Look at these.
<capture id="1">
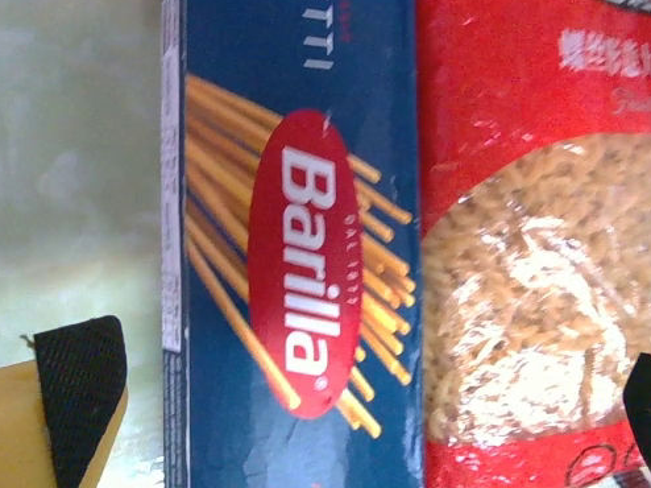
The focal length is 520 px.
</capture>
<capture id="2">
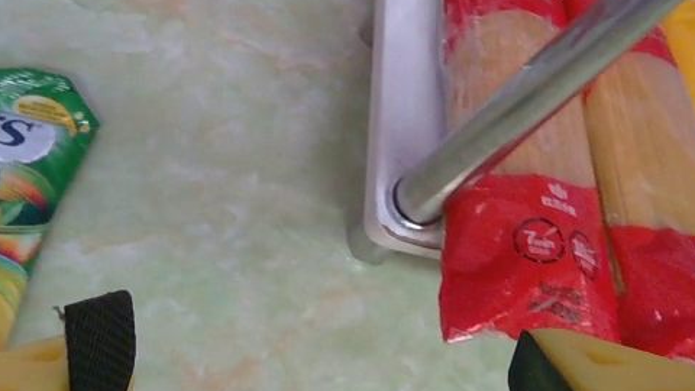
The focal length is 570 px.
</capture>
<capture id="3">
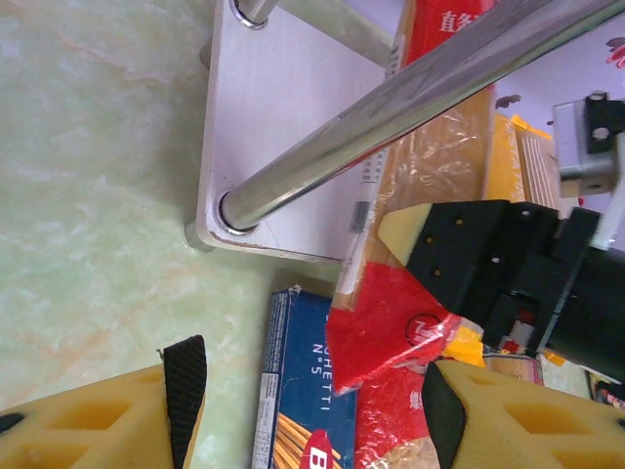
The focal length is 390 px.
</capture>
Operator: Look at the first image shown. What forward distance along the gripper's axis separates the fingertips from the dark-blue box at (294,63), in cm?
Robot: 7.3
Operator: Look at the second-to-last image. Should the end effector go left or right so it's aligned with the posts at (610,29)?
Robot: right
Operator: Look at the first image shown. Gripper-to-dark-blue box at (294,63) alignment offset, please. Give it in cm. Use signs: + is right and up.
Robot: (-2.5, 3.0)
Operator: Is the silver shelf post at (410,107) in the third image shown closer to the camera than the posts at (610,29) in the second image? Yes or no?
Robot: yes
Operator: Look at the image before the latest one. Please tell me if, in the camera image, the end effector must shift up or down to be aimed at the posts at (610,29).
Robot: up
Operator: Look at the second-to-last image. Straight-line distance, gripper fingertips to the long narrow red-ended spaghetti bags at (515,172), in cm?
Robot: 18.1
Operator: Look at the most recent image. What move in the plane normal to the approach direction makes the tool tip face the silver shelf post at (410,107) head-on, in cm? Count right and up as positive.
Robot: (2.9, 4.8)
